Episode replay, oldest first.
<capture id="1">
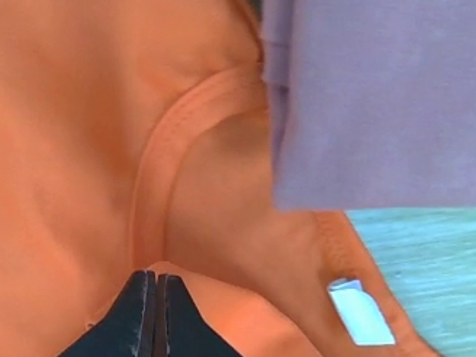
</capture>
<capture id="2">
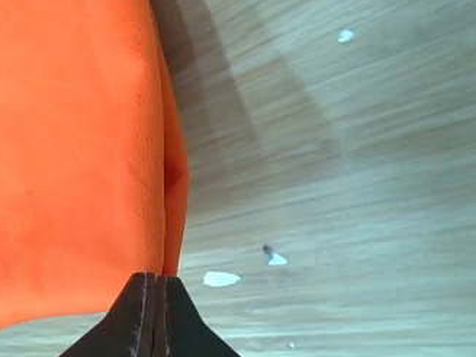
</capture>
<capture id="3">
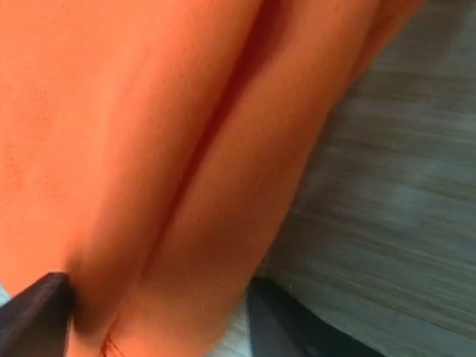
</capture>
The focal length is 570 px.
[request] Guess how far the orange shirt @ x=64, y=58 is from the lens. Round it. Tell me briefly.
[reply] Approximately 14 centimeters.
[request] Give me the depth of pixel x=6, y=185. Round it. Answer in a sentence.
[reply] It's about 16 centimeters away.
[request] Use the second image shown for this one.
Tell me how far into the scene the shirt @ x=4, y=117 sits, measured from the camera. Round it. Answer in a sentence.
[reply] That's 23 centimeters.
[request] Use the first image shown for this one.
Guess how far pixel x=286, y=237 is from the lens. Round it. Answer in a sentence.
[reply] The depth is 21 centimeters.
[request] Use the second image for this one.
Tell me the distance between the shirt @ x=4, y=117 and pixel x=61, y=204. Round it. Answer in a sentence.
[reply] They're about 4 centimeters apart.
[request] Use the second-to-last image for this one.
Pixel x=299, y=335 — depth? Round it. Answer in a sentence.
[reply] It's roughly 21 centimeters from the lens.
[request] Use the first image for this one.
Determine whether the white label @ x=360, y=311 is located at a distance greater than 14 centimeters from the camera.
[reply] yes
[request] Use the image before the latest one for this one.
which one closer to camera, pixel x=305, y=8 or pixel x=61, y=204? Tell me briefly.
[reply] Should be pixel x=305, y=8.
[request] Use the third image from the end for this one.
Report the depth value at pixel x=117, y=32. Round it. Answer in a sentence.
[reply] The camera is 18 centimeters from pixel x=117, y=32.
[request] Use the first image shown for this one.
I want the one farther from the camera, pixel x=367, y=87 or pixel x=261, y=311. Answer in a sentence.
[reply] Pixel x=261, y=311 is further away.
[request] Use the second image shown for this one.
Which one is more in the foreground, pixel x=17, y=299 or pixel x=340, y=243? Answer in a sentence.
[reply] The closer one is pixel x=340, y=243.
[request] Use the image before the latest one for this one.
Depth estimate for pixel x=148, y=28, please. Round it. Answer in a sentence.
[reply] The depth is 18 centimeters.
